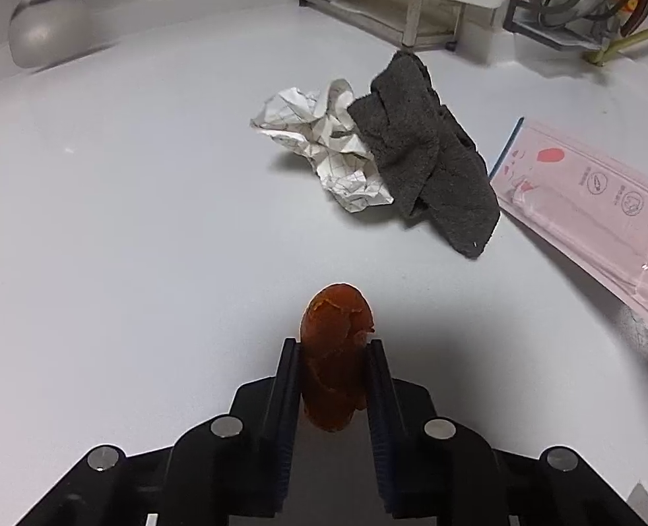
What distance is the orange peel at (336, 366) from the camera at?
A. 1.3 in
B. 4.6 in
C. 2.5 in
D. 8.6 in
B.
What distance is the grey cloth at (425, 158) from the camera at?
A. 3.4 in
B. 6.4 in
B.
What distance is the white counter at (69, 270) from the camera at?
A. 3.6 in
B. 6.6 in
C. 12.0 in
B.
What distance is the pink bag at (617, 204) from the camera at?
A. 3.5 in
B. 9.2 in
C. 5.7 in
C.
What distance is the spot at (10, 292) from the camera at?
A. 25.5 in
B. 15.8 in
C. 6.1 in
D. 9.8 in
C.
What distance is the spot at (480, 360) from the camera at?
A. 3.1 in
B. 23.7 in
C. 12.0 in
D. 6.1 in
D.
